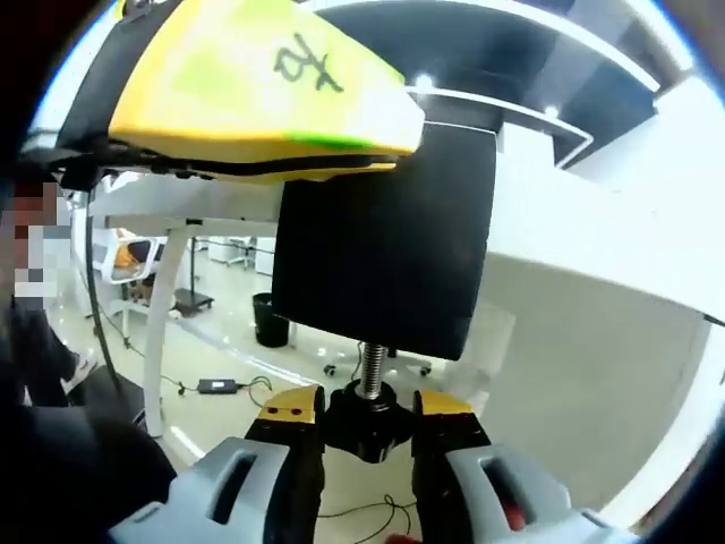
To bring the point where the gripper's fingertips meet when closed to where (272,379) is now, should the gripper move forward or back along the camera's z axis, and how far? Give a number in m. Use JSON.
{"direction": "forward", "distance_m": 0.883}

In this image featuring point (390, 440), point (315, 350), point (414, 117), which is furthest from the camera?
point (315, 350)

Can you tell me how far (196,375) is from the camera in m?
0.831

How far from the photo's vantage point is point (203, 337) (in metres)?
1.191

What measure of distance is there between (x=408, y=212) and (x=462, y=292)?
20 mm

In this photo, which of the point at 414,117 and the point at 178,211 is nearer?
the point at 414,117

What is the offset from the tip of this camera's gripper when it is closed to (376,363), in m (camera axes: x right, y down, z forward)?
(-0.010, -0.024, -0.049)

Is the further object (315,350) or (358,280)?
(315,350)

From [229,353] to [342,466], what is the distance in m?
0.904

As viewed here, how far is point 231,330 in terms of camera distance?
1.390m

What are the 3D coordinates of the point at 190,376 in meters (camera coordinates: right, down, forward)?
(-0.861, 0.495, 0.808)

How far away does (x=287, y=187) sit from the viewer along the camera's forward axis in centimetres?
5.5

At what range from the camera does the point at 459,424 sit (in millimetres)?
68

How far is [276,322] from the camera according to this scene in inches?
52.20

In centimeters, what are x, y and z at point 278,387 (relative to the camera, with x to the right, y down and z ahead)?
(-44.0, 53.3, 96.0)

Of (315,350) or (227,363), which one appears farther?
(315,350)

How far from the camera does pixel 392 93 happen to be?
0.115ft

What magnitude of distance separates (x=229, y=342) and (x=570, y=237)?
1564 millimetres

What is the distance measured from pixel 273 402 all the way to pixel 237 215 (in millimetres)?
72

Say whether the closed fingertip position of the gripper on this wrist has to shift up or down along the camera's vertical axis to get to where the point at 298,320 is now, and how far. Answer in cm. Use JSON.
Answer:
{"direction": "up", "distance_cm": 4.3}

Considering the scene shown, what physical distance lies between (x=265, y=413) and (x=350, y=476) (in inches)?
30.21

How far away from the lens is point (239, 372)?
0.985m

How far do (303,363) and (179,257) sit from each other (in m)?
0.949

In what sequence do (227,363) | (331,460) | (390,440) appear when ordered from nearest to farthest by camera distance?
(390,440), (331,460), (227,363)

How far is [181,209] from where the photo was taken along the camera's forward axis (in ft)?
0.237

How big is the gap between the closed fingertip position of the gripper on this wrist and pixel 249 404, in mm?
978

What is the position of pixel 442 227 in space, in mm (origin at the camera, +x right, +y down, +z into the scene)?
(14, -9, 47)
